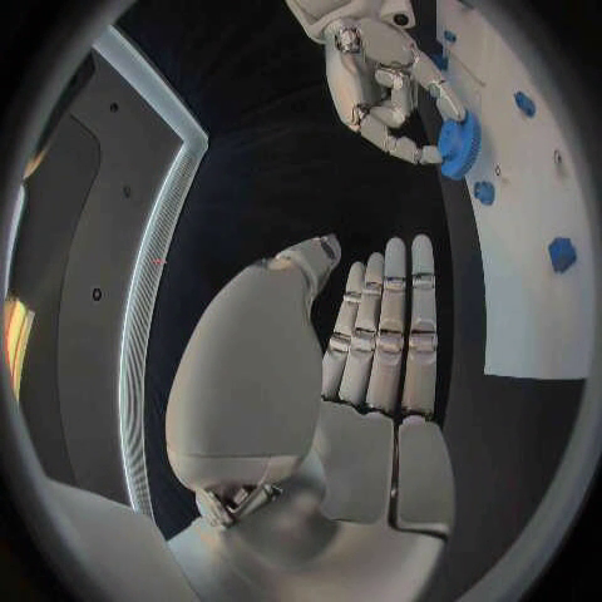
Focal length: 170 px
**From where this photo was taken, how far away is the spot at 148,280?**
79.4 centimeters

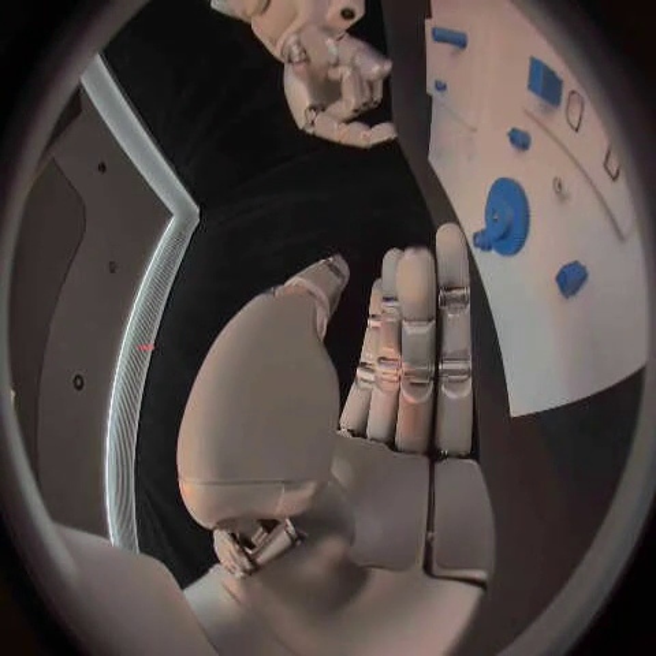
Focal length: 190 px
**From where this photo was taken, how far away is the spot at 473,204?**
17.6 centimeters

